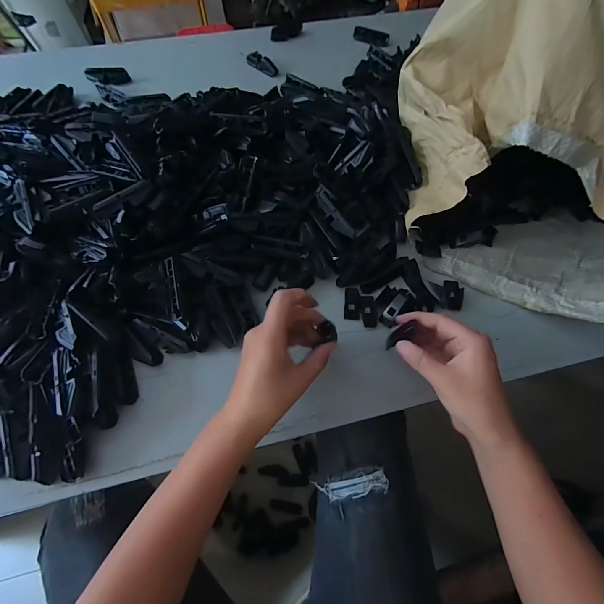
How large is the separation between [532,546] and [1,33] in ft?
9.057

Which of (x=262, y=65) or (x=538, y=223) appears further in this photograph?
(x=262, y=65)

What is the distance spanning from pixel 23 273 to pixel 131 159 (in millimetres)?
171

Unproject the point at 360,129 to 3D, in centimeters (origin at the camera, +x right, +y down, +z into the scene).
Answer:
(7.5, -22.2, 40.6)

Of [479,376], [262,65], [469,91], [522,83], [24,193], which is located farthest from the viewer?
[262,65]

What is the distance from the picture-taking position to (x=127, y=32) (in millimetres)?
1402

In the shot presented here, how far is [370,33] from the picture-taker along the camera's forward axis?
65.0 centimetres

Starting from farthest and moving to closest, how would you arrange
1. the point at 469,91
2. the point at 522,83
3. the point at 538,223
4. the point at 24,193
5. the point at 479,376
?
the point at 538,223
the point at 469,91
the point at 24,193
the point at 522,83
the point at 479,376

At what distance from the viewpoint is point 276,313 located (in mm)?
266

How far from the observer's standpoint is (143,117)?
1.343ft

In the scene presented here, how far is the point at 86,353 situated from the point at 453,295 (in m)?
0.414

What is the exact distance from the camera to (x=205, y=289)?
0.353 meters

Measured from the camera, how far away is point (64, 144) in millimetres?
428

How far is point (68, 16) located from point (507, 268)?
2.072 meters

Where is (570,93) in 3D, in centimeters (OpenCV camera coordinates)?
(23.9, -18.5, 28.1)

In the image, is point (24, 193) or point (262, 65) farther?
point (262, 65)

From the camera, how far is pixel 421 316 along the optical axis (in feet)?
1.013

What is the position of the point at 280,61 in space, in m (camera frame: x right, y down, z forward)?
(-0.042, -0.474, 0.622)

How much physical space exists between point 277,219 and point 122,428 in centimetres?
28.2

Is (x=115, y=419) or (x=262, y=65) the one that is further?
(x=262, y=65)

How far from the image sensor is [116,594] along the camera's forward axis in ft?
0.663

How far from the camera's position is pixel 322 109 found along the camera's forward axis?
43.0cm

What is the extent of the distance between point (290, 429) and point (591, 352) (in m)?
0.360
